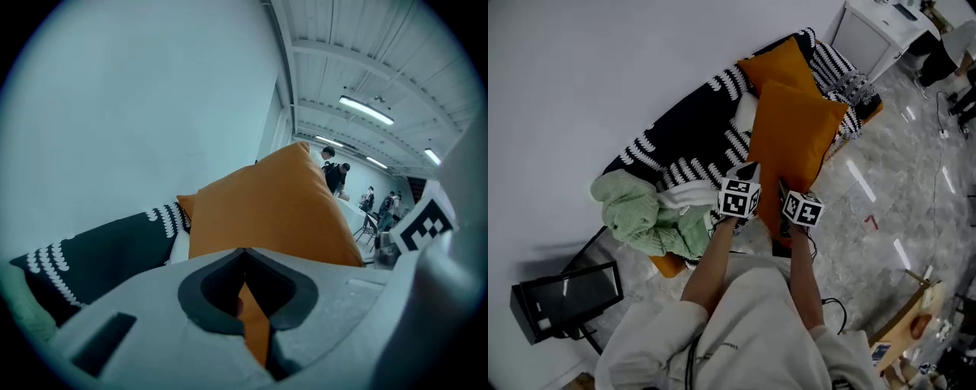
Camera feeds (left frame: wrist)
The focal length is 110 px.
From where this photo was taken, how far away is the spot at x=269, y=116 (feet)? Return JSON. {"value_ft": 6}
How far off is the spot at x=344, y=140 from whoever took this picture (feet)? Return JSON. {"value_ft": 11}
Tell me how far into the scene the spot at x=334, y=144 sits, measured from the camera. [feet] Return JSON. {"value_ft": 13}
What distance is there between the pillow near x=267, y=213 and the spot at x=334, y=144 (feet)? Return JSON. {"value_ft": 18}
